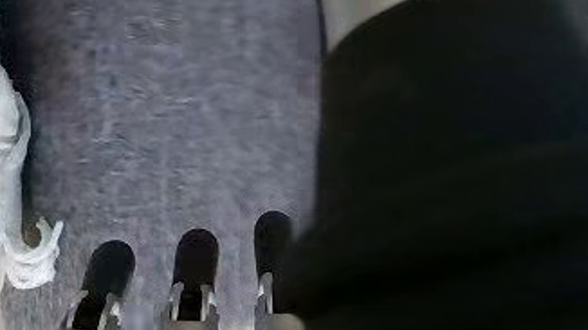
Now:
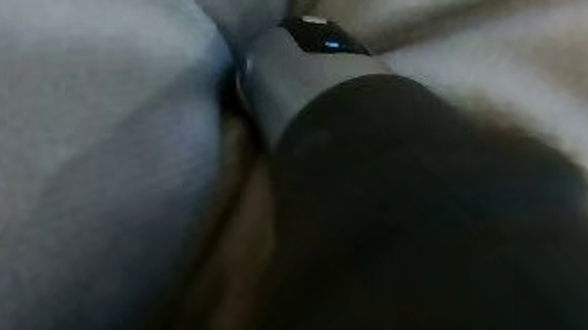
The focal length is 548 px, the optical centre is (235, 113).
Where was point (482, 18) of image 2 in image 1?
out of view
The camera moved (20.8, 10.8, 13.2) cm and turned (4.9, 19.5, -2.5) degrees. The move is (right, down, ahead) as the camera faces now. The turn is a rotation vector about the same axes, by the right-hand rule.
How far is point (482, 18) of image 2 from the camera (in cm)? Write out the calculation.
Match in image 1: out of view, so can't triangulate
Depth by eye ≈ 10.3 cm
